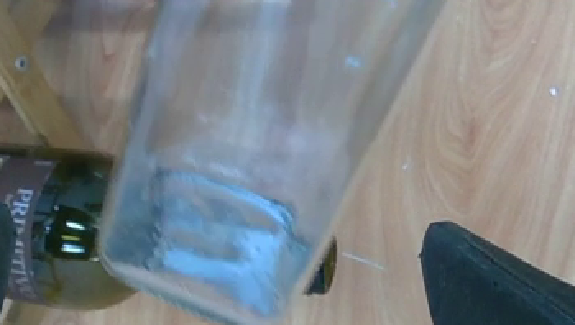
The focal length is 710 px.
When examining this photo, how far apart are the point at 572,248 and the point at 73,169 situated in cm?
23.3

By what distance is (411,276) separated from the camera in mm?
368

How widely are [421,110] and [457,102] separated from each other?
1.7cm

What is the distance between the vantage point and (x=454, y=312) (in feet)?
0.439

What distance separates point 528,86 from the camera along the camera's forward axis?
0.342m

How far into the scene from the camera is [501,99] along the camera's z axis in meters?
0.346

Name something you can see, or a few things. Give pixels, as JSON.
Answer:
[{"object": "clear wine bottle", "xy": [283, 35]}]

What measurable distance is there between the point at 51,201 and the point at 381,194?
0.164 metres

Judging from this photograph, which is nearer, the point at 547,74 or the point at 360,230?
the point at 547,74

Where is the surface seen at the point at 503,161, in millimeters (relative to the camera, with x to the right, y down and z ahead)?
(102, -1, 349)

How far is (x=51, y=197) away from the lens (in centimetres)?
29.6

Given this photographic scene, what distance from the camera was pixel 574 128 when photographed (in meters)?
0.339

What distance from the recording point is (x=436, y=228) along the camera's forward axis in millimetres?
149

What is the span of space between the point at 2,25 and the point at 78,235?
10.1cm

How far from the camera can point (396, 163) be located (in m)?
0.363

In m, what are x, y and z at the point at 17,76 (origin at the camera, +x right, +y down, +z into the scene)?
(-0.126, -0.040, 0.318)
